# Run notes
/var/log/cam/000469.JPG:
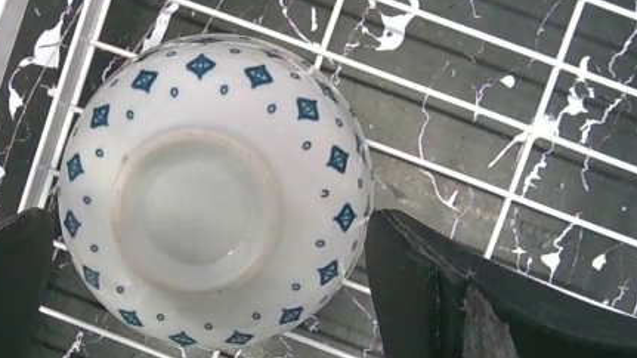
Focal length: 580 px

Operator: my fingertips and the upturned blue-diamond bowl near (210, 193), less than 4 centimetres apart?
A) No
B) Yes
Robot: B
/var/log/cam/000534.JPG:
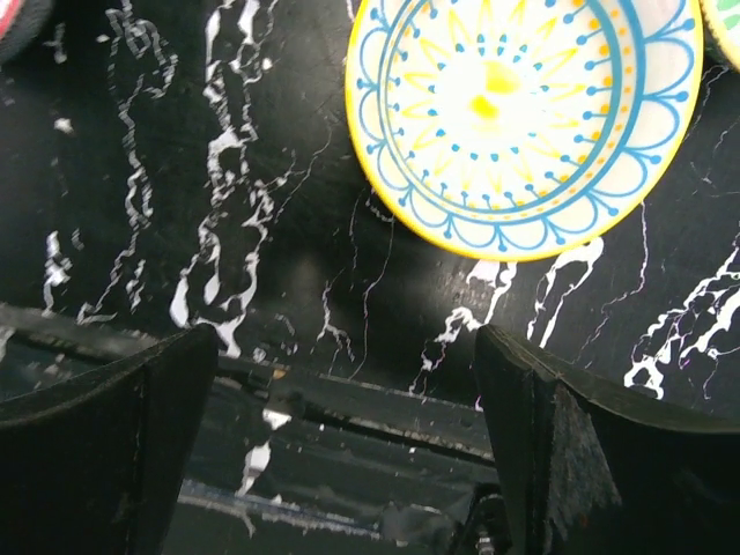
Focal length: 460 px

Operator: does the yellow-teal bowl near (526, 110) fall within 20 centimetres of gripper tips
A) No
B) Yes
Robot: B
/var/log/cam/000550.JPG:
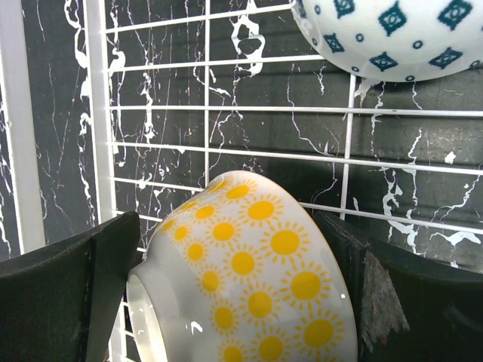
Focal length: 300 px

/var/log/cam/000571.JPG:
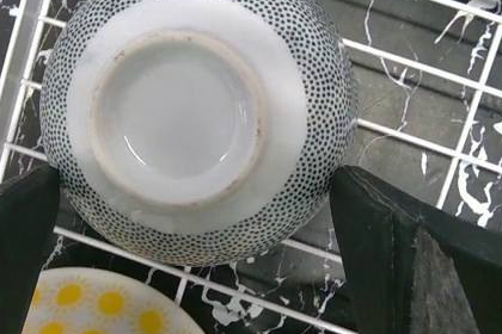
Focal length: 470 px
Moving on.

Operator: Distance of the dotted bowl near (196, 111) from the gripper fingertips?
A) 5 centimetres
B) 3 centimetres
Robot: B
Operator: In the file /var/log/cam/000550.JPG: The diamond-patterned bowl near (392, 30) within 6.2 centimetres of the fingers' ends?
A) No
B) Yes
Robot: A
